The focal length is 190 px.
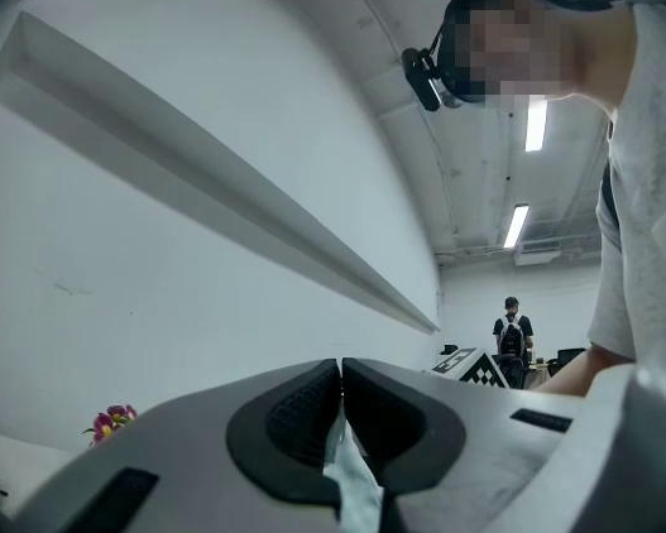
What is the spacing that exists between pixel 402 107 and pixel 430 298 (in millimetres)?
2590

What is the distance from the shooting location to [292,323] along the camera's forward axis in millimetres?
745

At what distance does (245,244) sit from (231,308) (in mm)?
219

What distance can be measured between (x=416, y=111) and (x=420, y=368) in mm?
3351

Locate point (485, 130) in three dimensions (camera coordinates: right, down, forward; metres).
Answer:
(1.806, -1.629, 1.593)

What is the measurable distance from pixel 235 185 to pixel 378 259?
856 mm

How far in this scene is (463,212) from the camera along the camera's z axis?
291.3cm

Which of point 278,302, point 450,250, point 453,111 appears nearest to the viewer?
point 278,302

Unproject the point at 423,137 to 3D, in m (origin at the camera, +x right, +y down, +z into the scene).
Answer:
(0.984, -1.422, 1.720)

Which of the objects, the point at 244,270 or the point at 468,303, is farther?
the point at 468,303

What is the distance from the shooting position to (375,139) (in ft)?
4.81

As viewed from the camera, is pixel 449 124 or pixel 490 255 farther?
pixel 490 255

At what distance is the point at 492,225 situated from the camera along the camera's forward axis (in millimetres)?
3010

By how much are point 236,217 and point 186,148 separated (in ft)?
0.87

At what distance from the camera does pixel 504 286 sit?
353.5 centimetres

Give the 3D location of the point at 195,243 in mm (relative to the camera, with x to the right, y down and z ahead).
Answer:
(-395, -67, 480)

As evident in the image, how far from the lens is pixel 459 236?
11.583 feet

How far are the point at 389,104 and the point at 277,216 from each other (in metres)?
1.74

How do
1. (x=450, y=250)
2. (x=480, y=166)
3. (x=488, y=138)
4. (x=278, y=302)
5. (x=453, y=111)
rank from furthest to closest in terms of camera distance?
(x=450, y=250) → (x=480, y=166) → (x=488, y=138) → (x=453, y=111) → (x=278, y=302)

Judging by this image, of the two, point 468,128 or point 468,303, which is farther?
point 468,303

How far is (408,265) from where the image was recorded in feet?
5.81

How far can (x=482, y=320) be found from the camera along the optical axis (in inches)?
142.06

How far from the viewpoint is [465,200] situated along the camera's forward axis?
2657 mm
